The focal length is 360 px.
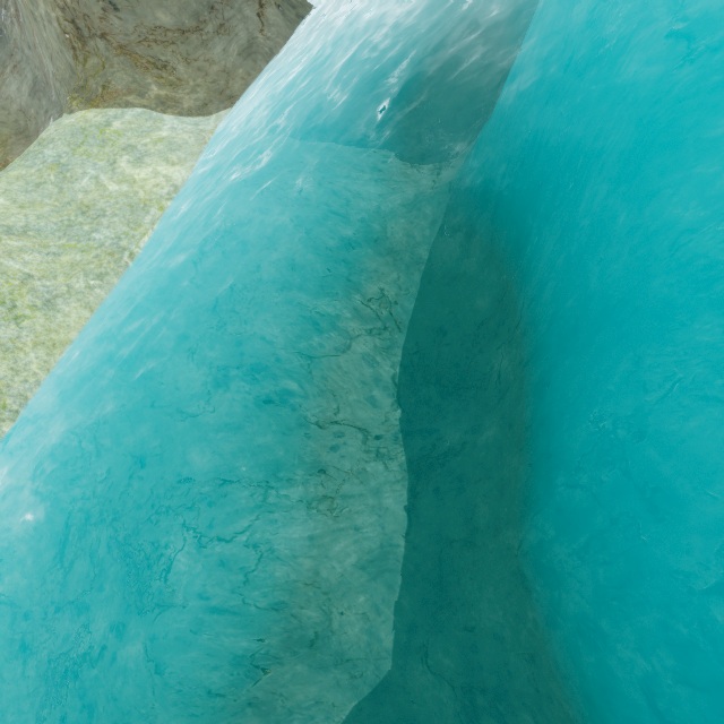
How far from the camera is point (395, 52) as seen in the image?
53.4ft

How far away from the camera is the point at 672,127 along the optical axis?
4285 millimetres

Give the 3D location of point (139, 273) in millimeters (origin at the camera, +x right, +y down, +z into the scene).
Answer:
(-6414, -2562, 10445)

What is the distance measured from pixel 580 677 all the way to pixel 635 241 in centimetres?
540

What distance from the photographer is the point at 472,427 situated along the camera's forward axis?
931 centimetres

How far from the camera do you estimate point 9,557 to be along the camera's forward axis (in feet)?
27.1

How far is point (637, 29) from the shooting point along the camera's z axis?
16.7ft

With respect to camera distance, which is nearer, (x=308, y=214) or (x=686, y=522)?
(x=686, y=522)

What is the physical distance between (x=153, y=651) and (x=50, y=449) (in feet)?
18.3

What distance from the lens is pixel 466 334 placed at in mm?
10492

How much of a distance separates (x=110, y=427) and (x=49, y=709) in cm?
550

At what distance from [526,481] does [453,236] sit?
24.7ft

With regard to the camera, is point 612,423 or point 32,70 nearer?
point 612,423

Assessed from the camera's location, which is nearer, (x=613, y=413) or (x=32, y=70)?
(x=613, y=413)

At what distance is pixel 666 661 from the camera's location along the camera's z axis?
3236 millimetres

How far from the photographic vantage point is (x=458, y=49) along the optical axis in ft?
55.1

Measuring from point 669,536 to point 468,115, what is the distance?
1681 cm

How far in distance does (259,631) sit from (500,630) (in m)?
4.64

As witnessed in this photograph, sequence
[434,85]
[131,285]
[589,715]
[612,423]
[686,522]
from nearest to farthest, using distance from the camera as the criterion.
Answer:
[686,522] < [612,423] < [589,715] < [131,285] < [434,85]

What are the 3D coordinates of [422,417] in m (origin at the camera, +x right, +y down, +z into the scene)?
(1.77, 1.64, 10.57)

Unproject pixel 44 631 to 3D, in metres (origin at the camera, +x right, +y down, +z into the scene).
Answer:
(-6.66, 5.67, 7.60)

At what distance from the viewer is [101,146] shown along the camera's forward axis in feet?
41.5

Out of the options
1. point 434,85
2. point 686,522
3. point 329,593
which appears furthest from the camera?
point 434,85
